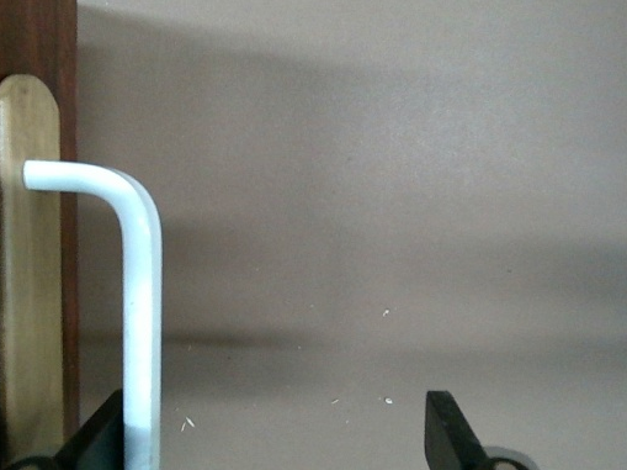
[INFO] the white U-shaped bar handle at [112, 185] depth from viewpoint: 0.121 metres
[INFO] offset from gripper axis to the white U-shaped bar handle at [112, 185]: left by 0.041 metres, up by 0.079 metres
